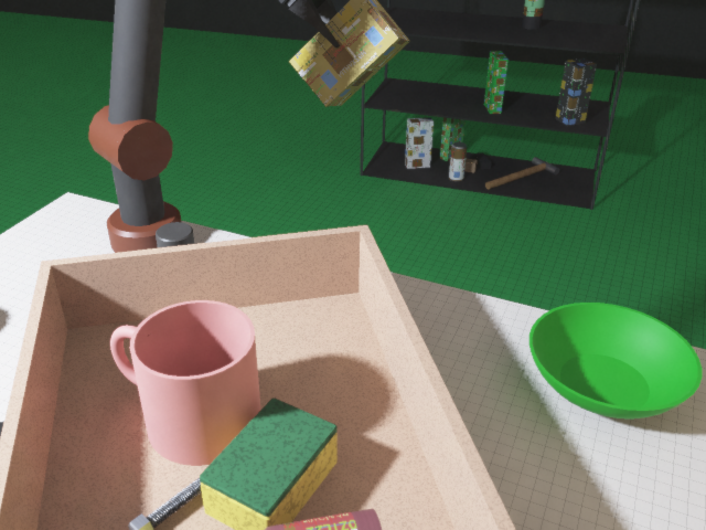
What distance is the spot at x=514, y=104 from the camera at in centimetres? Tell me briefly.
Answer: Maybe 252.7 centimeters.
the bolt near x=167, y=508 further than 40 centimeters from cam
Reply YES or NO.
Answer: YES.
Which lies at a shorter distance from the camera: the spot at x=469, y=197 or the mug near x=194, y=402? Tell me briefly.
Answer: The mug near x=194, y=402, by the look of it.
